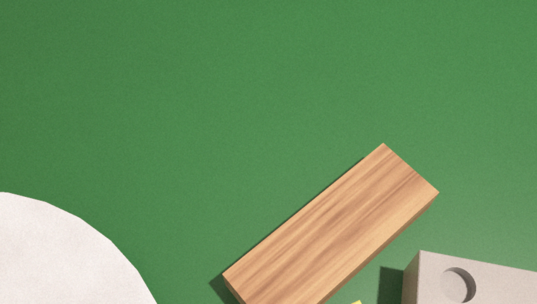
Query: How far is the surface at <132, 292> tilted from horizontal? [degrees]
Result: 15
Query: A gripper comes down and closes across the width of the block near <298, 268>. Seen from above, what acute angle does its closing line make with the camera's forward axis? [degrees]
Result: 40
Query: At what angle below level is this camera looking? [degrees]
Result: 60
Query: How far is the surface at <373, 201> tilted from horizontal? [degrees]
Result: 0
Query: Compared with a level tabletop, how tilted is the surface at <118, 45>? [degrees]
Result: 0
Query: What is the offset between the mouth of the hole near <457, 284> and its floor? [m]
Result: 0.006
